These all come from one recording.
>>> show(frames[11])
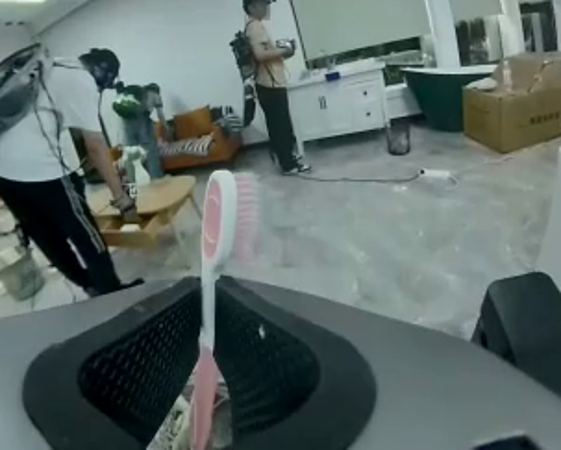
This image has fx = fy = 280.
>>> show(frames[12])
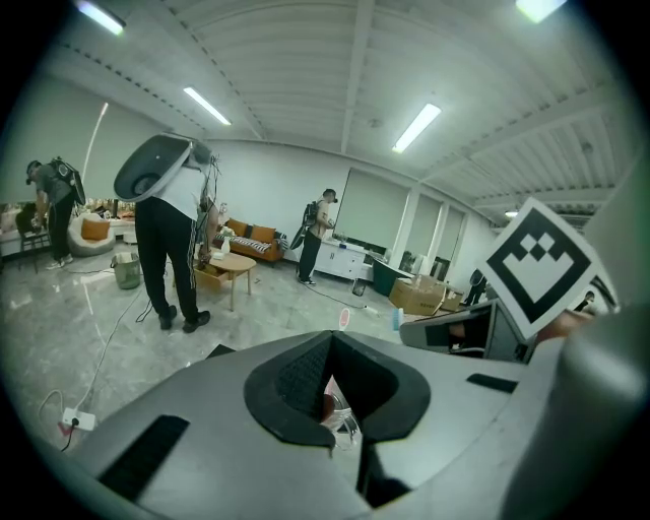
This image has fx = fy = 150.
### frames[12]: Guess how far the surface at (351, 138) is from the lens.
2.51 metres.

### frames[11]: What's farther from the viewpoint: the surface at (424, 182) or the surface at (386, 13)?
The surface at (386, 13) sits farther back.

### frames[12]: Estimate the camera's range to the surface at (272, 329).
Close to 1.30 metres.

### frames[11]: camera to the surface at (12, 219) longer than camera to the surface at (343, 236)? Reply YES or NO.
YES

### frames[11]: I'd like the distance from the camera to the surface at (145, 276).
About 1.68 metres from the camera.

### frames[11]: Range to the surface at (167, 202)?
Around 1.50 metres.

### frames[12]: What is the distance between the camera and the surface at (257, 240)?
It's 3.07 metres away.

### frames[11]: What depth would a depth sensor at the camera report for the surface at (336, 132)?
The camera is 2.79 metres from the surface at (336, 132).

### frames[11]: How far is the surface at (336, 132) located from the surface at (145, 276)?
Roughly 2.21 metres.

